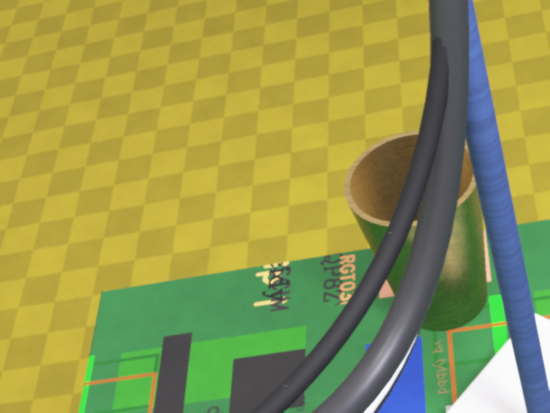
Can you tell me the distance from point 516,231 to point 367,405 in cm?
9.3

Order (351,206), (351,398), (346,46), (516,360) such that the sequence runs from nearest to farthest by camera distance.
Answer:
(351,398) → (516,360) → (351,206) → (346,46)

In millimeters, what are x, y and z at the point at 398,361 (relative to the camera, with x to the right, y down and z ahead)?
(44, 56, 430)

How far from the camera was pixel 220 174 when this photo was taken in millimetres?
1845

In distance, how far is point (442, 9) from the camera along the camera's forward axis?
384 millimetres

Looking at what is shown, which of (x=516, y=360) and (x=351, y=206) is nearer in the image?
(x=516, y=360)

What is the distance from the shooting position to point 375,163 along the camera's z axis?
0.62m

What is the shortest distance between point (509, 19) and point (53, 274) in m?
0.82

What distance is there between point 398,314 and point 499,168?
6.5 cm

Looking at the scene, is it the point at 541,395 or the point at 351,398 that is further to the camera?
the point at 541,395

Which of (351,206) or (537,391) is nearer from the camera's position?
(537,391)

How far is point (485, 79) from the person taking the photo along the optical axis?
1.343ft

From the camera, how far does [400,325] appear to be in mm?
429

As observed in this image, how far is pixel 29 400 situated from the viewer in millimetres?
1620

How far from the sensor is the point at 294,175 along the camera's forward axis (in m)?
1.80

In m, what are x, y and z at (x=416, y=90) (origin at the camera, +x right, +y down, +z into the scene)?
(0.219, -0.179, 1.857)

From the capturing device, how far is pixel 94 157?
1963 mm

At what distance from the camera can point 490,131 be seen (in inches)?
16.64

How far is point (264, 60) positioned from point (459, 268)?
4.758ft

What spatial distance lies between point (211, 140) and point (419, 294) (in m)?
1.50

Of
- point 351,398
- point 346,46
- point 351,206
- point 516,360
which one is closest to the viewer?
point 351,398

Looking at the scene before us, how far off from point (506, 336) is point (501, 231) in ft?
0.60

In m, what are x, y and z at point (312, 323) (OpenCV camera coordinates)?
(0.021, 0.065, 0.669)
